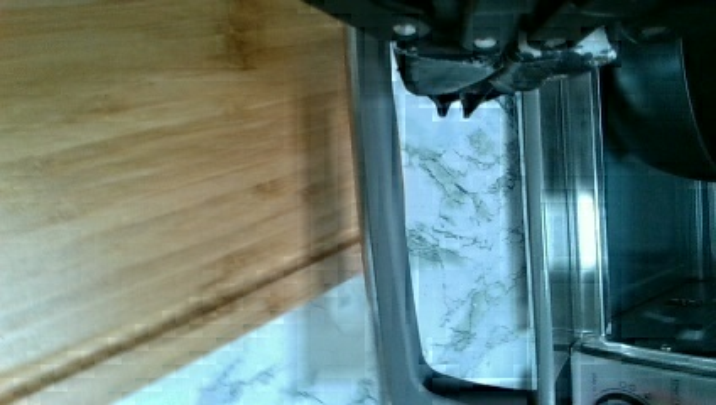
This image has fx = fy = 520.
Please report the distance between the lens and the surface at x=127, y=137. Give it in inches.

6.9

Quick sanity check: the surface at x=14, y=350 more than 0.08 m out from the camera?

Yes.

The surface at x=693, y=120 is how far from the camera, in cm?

28.6

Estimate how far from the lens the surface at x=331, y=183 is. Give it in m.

0.228

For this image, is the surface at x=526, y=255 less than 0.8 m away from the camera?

Yes.

